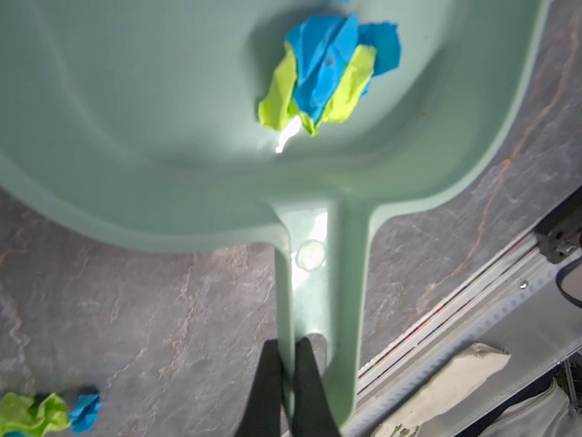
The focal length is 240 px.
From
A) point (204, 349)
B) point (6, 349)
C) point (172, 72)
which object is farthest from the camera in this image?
point (204, 349)

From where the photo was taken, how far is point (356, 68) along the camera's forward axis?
74 millimetres

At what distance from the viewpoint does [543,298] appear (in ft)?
1.00

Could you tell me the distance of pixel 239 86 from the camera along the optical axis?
0.08 m

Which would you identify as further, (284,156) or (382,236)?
(382,236)

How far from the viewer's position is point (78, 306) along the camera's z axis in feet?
0.35

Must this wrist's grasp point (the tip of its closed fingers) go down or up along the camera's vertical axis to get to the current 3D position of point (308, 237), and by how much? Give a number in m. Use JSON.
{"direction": "up", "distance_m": 0.044}

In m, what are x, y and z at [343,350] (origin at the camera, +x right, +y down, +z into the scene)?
(0.019, 0.044, 0.088)

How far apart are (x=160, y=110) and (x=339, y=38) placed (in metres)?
0.06

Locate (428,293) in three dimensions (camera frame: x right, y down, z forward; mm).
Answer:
(113, 58, 207)

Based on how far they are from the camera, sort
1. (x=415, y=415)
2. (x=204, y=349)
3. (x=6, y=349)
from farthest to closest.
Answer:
(x=415, y=415) > (x=204, y=349) > (x=6, y=349)

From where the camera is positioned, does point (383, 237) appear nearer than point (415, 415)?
Yes

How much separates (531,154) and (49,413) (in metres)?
0.31

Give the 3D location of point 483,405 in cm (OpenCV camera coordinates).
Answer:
(39.2, 35.6, 51.9)

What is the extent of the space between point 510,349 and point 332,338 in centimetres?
43.3

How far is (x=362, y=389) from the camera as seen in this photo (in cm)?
28.2

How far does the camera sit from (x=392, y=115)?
0.320 feet

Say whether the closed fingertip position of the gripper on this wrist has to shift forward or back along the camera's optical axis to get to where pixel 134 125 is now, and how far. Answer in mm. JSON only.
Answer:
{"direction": "back", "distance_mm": 21}

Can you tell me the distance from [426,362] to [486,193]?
0.685 feet

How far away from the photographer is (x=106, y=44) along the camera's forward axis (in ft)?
0.21

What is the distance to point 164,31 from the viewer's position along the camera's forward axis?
2.66 inches

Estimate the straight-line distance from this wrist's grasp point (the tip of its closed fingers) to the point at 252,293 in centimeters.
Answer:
4.9

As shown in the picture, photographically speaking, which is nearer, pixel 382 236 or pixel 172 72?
pixel 172 72

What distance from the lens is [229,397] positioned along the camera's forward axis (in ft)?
0.62

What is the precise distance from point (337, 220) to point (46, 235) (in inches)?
4.22

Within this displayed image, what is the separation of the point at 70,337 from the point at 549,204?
32.2 centimetres

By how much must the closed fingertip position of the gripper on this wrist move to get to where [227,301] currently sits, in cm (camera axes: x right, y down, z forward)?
(-3.1, -0.6, 4.2)
